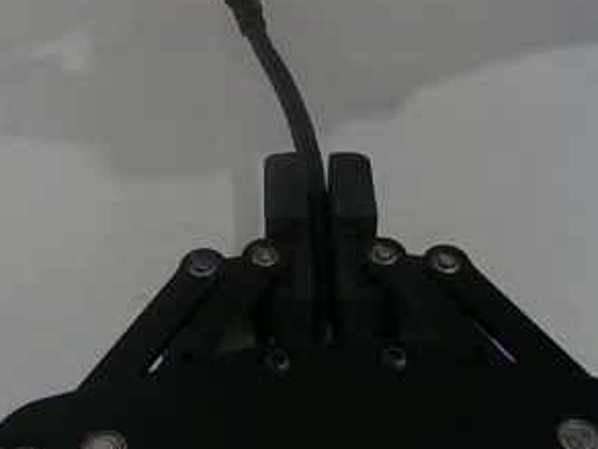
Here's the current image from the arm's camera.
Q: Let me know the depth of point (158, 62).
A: around 0.260 m
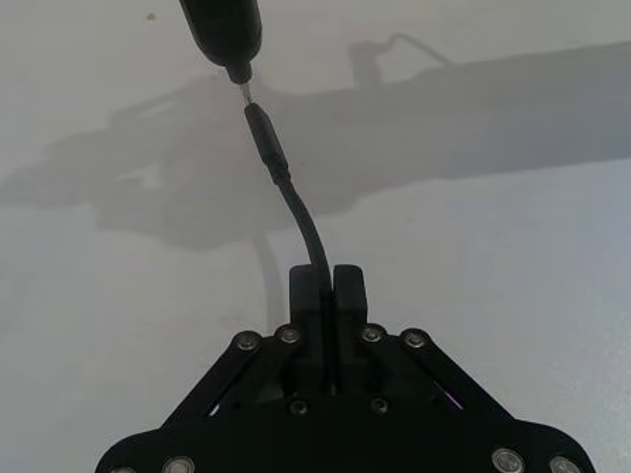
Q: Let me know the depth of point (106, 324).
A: around 0.240 m
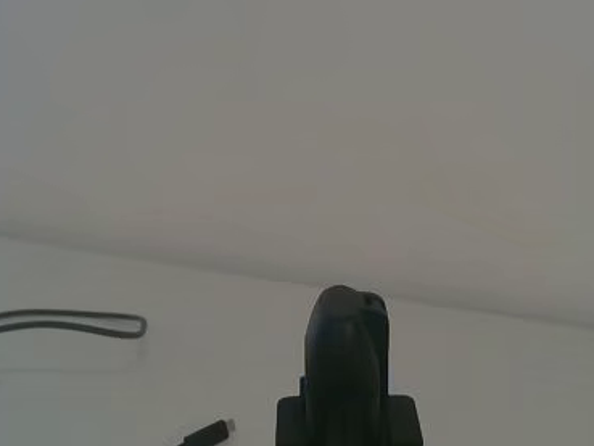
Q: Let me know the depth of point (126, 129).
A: around 0.718 m
